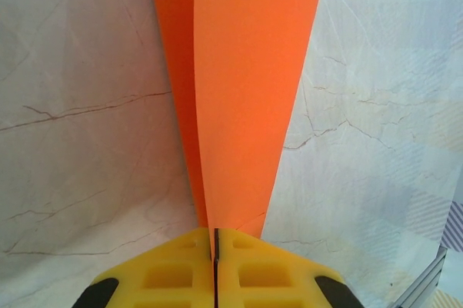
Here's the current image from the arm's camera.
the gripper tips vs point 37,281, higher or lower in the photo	higher
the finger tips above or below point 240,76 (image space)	below
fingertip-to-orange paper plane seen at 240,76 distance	66 millimetres
